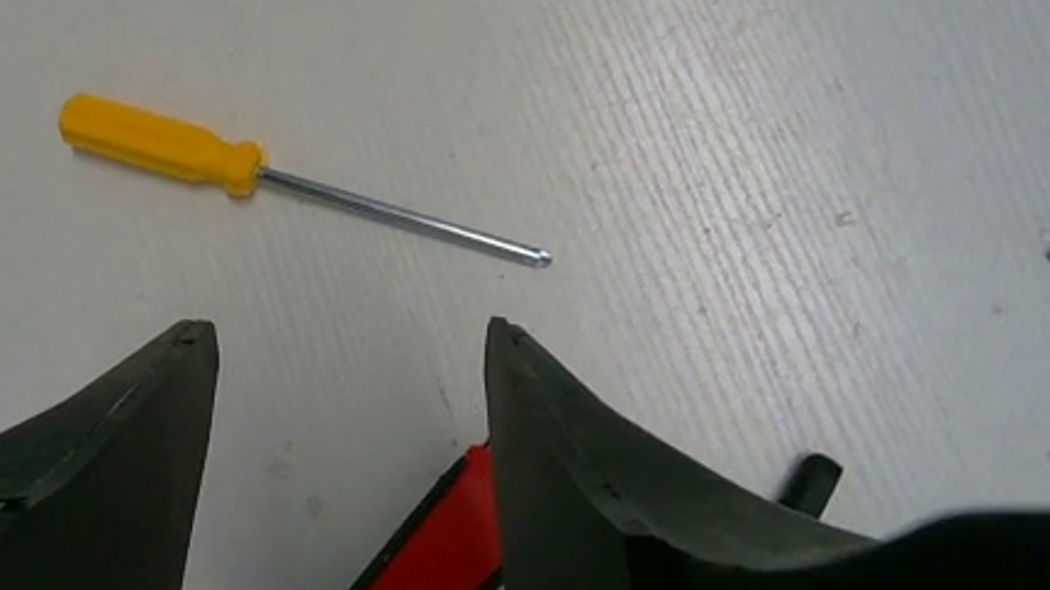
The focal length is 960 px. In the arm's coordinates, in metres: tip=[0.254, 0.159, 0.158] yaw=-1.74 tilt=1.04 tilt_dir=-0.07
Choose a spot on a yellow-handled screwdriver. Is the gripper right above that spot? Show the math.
Yellow-handled screwdriver: at (130, 135)
Spot straight below the gripper: (449, 365)
Offset right in the image ≈ -0.102 m
Offset up in the image ≈ 0.073 m
Image right, in the arm's axes = (cos(yaw), sin(yaw)) = (cos(-1.74), sin(-1.74)) = (-0.168, -0.986)
Image up, in the arm's axes = (-sin(yaw), cos(yaw)) = (0.986, -0.168)
Move = offset right × image right + offset up × image up = -0.102 × (-0.168, -0.986) + 0.073 × (0.986, -0.168) = (0.089, 0.088) m
Target = tip + move = (0.254, 0.159) + (0.089, 0.088) = (0.343, 0.247) m
Length of the move = √(0.089² + 0.088²) = 0.125 m
Lined up (within 0.02 m)? 0.125 ≥ 0.02, so no
